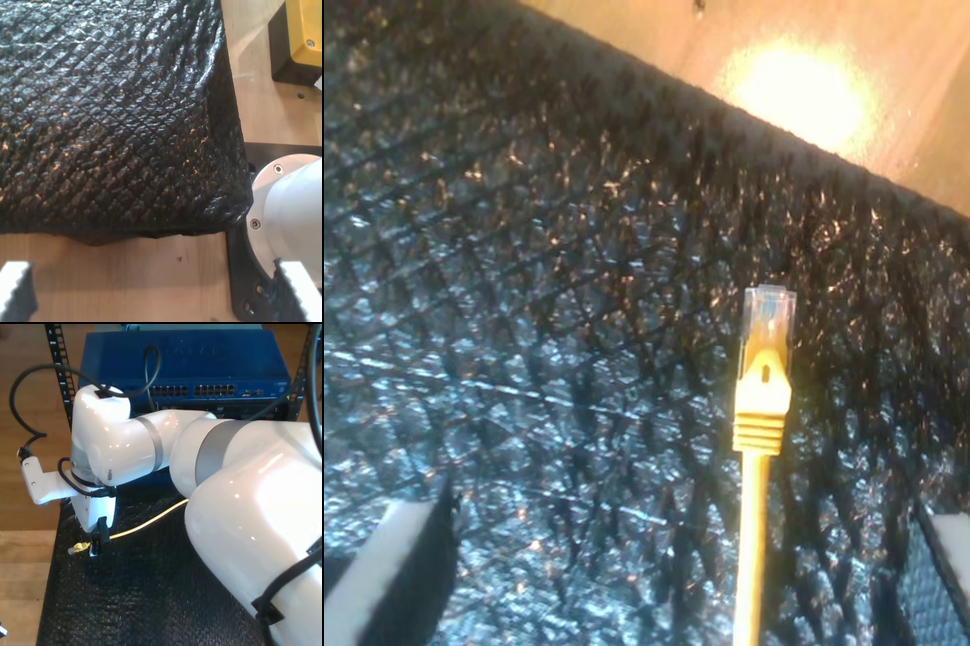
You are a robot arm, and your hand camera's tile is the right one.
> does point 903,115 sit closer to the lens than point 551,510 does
no
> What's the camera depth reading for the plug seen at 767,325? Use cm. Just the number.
18.7
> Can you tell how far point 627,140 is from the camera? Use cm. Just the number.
19.2
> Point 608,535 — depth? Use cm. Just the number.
20.4
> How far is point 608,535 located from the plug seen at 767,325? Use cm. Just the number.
6.6
